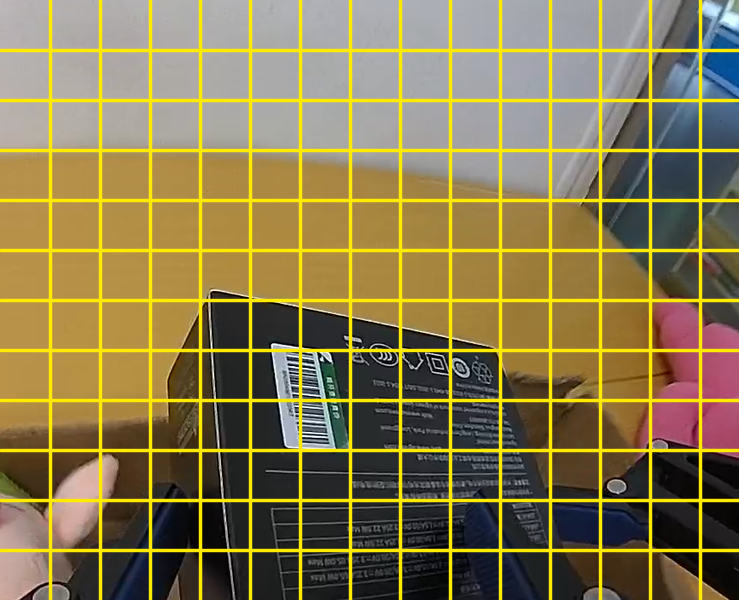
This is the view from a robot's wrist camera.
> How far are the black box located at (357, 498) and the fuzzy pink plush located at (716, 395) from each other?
18.1 inches
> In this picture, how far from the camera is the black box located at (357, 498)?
4.3 inches
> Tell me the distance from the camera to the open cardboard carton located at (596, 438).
12.5 inches
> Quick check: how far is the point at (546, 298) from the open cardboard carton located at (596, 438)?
11.7 inches
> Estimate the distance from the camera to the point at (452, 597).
4.2 inches
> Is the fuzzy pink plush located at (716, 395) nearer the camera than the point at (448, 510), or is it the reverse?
the point at (448, 510)
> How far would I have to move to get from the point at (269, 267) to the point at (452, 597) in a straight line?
15.5 inches
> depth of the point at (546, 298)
23.4 inches
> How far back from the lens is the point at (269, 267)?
18.5 inches
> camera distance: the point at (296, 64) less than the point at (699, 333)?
no
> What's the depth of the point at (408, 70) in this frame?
25.8 inches
